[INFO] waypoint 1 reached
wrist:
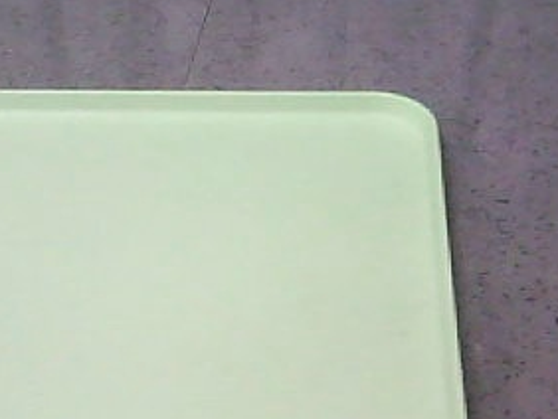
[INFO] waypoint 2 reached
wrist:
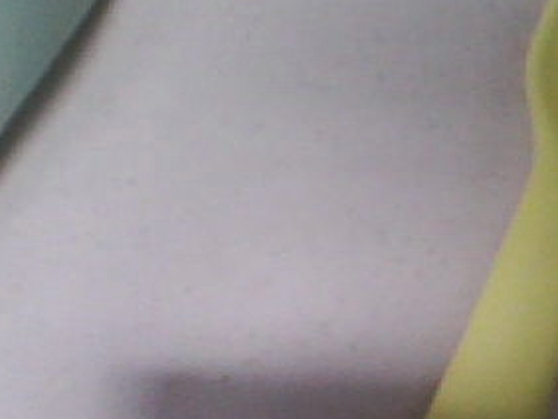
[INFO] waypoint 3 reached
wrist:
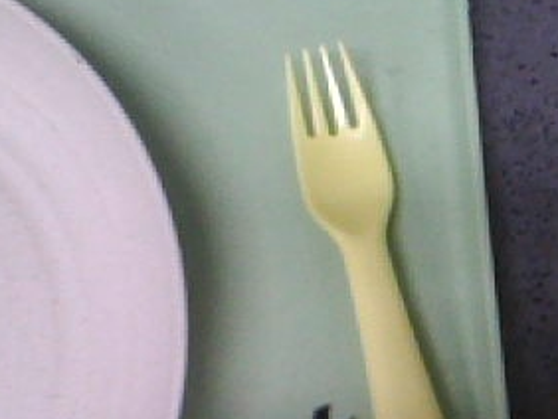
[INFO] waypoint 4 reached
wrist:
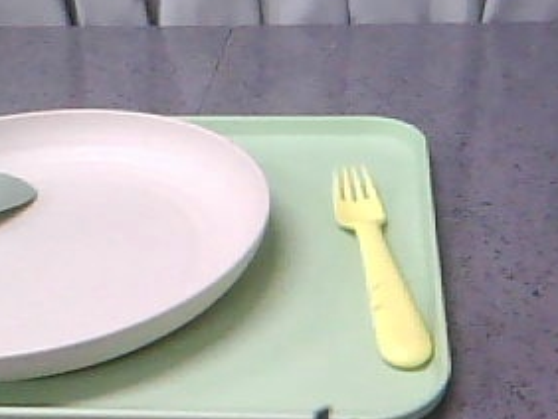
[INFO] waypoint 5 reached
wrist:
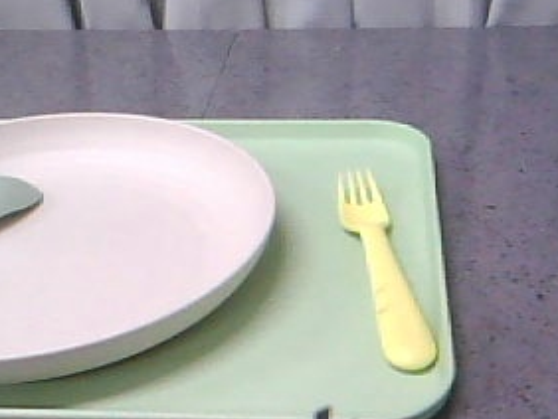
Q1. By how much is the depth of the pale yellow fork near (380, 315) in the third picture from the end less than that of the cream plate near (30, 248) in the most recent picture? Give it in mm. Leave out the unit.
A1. 234

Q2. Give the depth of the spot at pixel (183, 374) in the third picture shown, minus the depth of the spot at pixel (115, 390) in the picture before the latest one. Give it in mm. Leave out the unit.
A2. -155

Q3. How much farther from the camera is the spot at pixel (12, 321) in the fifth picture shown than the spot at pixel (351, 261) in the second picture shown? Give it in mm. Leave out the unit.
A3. 281

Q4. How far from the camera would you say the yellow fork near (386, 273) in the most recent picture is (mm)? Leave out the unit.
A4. 440

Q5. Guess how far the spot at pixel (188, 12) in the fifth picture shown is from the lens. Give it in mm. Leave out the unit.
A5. 769

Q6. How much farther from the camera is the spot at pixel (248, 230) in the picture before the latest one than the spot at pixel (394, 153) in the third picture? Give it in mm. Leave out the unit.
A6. 196

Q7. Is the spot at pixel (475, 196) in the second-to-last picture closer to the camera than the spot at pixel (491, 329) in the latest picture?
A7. no

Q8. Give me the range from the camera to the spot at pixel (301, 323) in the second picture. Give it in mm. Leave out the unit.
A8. 151

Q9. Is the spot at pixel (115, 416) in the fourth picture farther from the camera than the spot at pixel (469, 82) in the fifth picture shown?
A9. no

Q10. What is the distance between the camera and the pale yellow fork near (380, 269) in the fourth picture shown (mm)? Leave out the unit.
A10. 439

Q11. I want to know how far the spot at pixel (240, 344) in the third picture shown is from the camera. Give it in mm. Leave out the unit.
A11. 257

